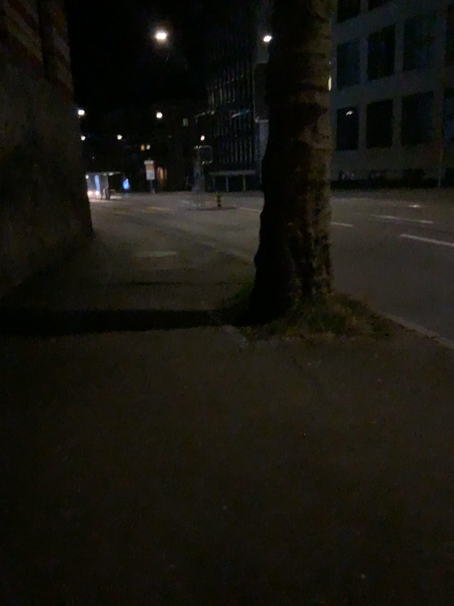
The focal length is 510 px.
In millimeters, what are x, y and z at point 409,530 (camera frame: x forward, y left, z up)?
(2178, -788, -1006)

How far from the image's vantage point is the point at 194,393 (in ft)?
11.6

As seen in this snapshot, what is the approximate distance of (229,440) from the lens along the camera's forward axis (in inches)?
115

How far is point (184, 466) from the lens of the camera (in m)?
2.66

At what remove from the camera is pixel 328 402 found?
3.36 metres

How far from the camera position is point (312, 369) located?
3861 mm

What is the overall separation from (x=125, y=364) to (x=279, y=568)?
236 centimetres

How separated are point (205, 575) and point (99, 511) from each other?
63cm

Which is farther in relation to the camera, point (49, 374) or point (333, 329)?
point (333, 329)

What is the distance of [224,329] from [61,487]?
256 cm

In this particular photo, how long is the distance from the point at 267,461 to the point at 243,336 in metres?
1.98

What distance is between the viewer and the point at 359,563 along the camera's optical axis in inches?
78.5

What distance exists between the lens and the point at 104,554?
2.06 m

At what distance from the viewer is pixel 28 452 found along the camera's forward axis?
2.82 metres

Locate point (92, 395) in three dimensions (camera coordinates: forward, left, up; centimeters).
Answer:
(351, 93, -69)

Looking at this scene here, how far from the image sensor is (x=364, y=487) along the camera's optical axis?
2469mm

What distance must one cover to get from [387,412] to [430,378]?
715mm

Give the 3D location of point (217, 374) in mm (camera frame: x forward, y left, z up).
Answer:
(3836, 64, -588)

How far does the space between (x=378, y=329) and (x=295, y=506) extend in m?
2.69
